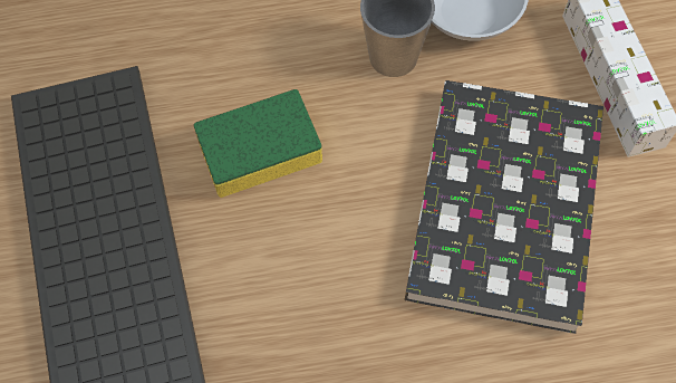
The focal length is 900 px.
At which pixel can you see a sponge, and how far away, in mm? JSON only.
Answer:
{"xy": [259, 142], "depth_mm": 850}

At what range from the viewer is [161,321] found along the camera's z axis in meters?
0.796

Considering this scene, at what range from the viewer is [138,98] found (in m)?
0.896

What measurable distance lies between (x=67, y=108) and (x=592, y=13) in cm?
52.6

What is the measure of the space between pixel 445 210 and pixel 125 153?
311mm

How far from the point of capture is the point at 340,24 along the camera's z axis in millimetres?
950

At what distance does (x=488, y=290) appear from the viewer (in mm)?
796

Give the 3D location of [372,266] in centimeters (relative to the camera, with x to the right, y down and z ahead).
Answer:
(3.1, 6.9, 83.2)

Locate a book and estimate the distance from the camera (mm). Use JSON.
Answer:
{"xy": [508, 207], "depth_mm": 831}

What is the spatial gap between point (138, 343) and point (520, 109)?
41.8cm

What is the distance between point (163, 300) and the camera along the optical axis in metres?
0.801

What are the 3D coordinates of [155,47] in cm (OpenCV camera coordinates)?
(-19.0, -15.0, 94.0)

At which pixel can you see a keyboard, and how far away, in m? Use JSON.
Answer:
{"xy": [105, 259], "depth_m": 0.822}

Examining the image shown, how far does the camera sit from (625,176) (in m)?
0.869

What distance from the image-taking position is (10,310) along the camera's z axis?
2.678ft

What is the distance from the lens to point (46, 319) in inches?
31.40

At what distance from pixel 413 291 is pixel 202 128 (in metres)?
0.252
